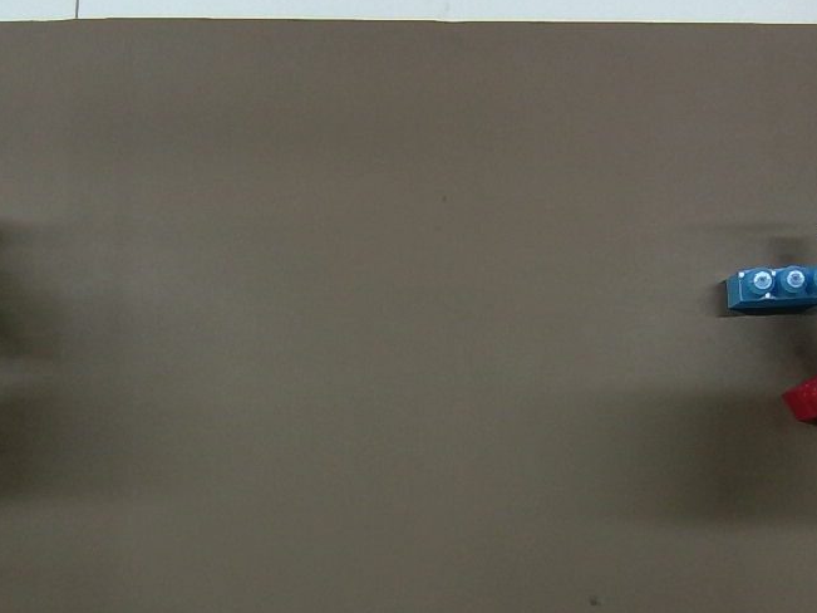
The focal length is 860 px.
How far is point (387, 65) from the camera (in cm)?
89.5
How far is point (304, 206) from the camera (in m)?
0.88
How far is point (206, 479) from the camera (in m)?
0.85
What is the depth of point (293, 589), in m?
0.84
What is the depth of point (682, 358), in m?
0.86
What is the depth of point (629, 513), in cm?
84.3
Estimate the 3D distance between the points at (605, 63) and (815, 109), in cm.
22.2
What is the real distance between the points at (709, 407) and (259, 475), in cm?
45.1
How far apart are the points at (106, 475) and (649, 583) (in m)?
0.54
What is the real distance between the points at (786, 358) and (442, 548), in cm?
39.0
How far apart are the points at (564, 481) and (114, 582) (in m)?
0.45
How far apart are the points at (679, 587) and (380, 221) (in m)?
0.47
